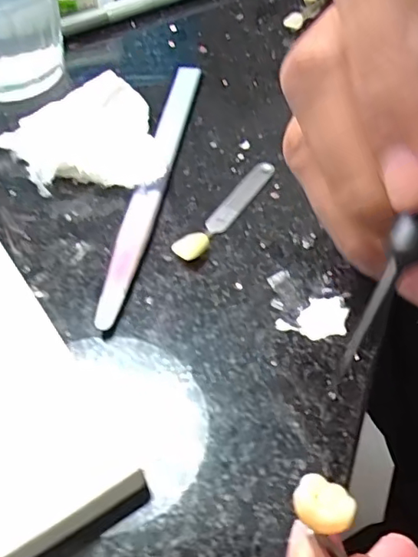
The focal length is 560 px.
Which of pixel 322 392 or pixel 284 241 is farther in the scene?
pixel 284 241

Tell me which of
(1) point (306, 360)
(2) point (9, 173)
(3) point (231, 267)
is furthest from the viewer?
(2) point (9, 173)

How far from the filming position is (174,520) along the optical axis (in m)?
0.128

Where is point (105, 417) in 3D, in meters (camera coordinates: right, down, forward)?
(-0.027, 0.036, 0.144)

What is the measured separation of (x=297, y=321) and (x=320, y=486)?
2.47 inches

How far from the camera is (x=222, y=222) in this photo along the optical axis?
0.193 meters

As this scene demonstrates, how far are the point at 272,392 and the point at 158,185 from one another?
0.087 m

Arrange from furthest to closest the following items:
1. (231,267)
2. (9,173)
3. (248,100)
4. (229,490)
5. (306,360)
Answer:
1. (248,100)
2. (9,173)
3. (231,267)
4. (306,360)
5. (229,490)

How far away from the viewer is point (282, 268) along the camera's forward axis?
17.7 cm

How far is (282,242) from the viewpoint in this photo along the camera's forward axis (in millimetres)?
185

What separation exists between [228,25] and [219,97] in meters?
0.061

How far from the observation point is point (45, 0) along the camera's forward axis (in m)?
0.267

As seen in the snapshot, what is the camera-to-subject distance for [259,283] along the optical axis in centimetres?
17.4

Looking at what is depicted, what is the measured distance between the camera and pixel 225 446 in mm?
139

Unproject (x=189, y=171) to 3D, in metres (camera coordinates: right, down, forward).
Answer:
(-0.007, -0.039, 0.211)

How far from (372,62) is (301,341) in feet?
0.266

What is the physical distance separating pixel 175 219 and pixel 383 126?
10.3 centimetres

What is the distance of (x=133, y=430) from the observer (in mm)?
142

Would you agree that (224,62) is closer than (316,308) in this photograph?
No

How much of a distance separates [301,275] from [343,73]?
7.5 cm

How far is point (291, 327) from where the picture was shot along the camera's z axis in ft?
0.532

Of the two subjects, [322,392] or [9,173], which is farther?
[9,173]

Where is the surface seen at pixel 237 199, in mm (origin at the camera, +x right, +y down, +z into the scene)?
(10, -27, 199)
